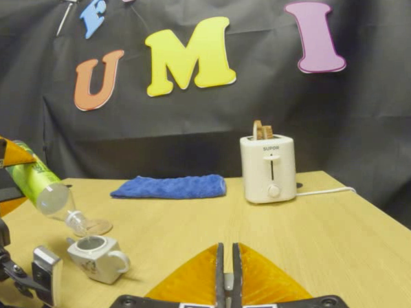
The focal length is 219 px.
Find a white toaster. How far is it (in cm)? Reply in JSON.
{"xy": [269, 168], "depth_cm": 48.7}
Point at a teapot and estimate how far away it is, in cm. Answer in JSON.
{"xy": [97, 257], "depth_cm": 18.9}
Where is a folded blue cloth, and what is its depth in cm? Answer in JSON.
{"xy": [169, 186], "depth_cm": 64.5}
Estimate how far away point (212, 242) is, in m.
0.338
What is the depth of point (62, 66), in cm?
90.3
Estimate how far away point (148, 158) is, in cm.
80.3
